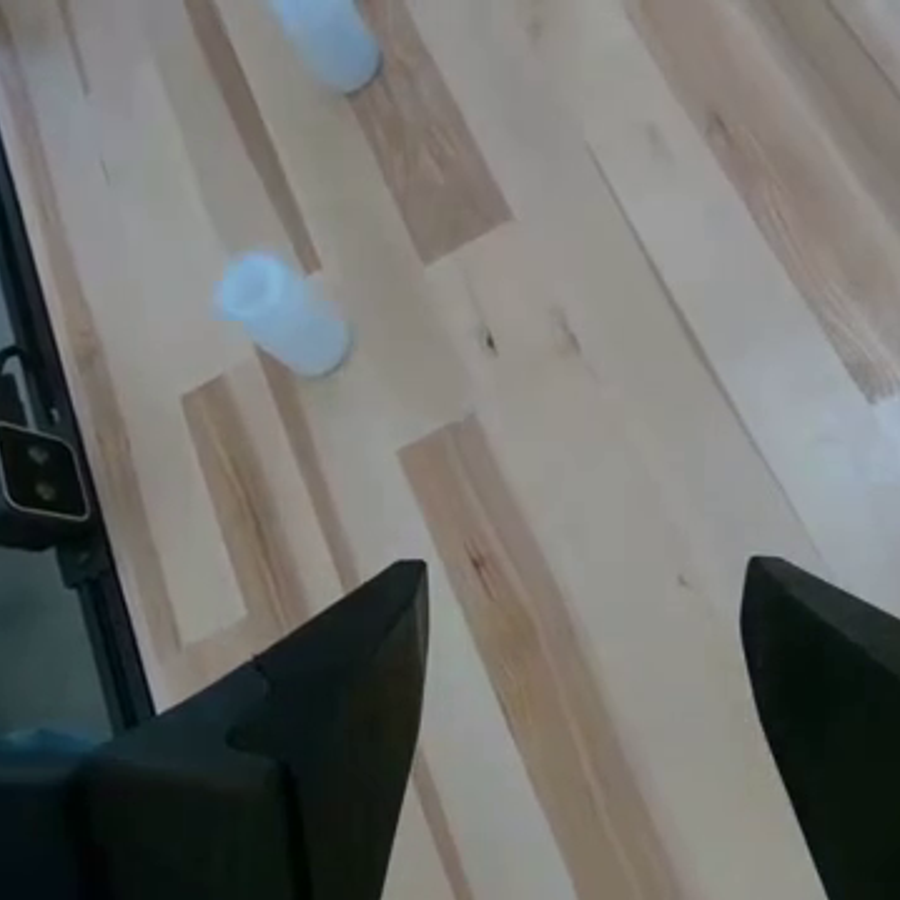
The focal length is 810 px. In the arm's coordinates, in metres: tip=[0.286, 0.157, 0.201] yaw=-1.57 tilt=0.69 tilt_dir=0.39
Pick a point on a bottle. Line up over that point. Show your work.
Bottle: at (266, 297)
Where the gripper would land: (706, 652)
Offset right in the image ≈ -0.152 m
Offset up in the image ≈ 0.132 m
Image right, in the arm's axes = (cos(yaw), sin(yaw)) = (cos(-1.57), sin(-1.57)) = (0.001, -1.000)
Image up, in the arm's axes = (-sin(yaw), cos(yaw)) = (1.000, 0.001)
Move = offset right * image right + offset up * image up = -0.152 * (0.001, -1.000) + 0.132 * (1.000, 0.001) = (0.132, 0.152) m
New position = tip + move = (0.286, 0.157) + (0.132, 0.152) = (0.418, 0.309) m
Length of the move = sqrt(0.132^2 + 0.152^2) = 0.201 m
Lined up to begin with (within 0.02 m)? 0.201 >= 0.02, so no
